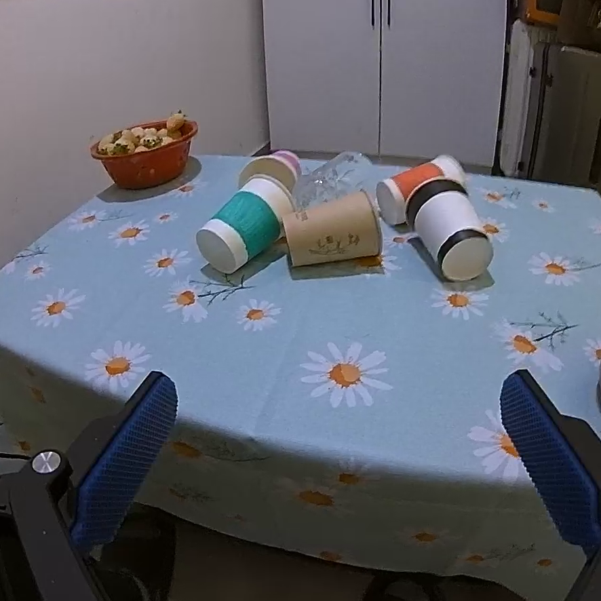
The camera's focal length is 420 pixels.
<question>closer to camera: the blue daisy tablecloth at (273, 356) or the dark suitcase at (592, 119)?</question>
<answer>the blue daisy tablecloth</answer>
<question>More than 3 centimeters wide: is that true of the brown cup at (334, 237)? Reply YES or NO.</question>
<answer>YES</answer>
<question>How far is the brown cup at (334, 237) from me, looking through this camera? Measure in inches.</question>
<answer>15.5 inches</answer>
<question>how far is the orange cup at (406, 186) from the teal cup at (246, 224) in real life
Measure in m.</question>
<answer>0.185 meters</answer>
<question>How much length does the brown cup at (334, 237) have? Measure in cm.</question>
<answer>8.9 centimeters</answer>
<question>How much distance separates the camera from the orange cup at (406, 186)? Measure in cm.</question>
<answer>46.1 centimeters</answer>
